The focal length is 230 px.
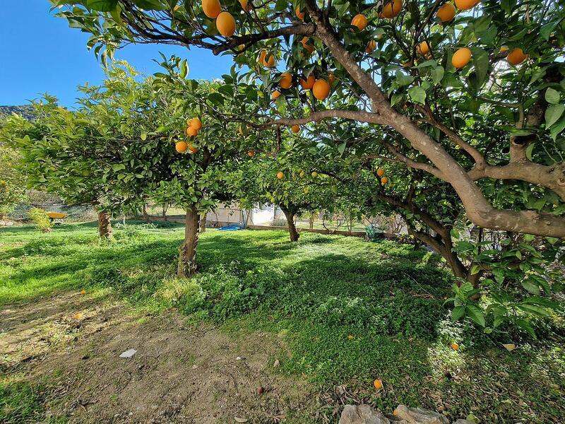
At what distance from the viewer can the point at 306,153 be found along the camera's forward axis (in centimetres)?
246

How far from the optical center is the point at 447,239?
3553mm

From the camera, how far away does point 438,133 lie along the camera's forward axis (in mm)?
1412

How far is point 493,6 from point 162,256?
253 inches

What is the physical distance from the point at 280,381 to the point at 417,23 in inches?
99.1

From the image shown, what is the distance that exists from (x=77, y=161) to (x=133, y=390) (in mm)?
2536

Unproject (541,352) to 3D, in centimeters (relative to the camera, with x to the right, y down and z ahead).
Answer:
(258, 140, 233)

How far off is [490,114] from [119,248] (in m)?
8.55

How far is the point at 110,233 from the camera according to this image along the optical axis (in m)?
7.87

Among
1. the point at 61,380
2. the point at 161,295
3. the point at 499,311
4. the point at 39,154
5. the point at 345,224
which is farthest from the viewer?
the point at 345,224

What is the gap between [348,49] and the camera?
1.13 metres

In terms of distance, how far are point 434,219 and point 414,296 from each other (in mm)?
1232

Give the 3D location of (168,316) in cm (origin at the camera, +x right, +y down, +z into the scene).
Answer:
(-150, 138, 308)

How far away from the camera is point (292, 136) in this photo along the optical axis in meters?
2.40

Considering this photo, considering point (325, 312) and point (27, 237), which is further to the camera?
point (27, 237)

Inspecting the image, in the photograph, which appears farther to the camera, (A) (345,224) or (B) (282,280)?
(A) (345,224)

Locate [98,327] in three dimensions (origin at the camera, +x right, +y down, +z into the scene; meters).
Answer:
(-2.24, 1.41, 2.85)

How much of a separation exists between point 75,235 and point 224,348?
9651 mm

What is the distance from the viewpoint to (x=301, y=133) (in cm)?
251

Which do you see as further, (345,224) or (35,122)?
(345,224)

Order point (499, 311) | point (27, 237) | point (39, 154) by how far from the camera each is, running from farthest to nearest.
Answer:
1. point (27, 237)
2. point (39, 154)
3. point (499, 311)

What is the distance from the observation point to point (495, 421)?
1572 mm

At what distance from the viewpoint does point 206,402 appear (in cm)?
178
